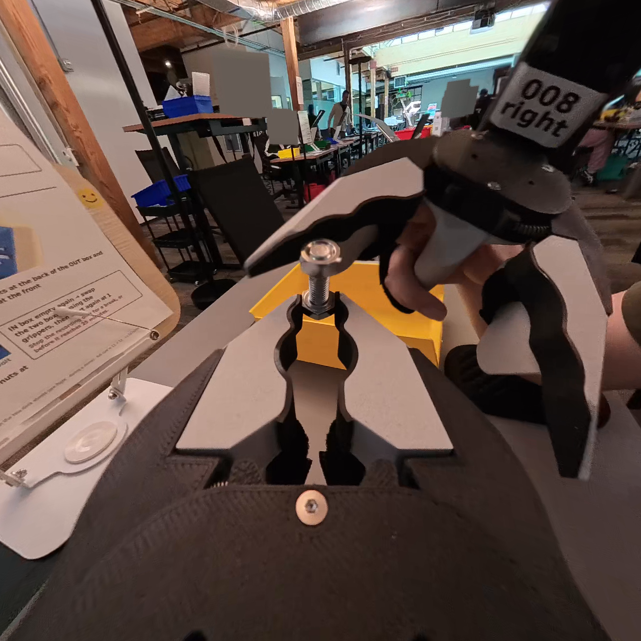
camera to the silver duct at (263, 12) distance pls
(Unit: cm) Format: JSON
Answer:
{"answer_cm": 444.0}
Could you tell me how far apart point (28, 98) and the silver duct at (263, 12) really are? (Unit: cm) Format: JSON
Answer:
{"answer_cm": 375.8}
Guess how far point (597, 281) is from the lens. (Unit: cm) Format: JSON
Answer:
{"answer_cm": 11.5}
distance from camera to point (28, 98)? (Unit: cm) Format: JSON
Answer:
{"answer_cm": 308.9}
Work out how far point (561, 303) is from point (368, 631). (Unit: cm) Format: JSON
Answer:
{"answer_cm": 12.4}
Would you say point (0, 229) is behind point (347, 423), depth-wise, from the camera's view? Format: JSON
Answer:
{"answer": true}
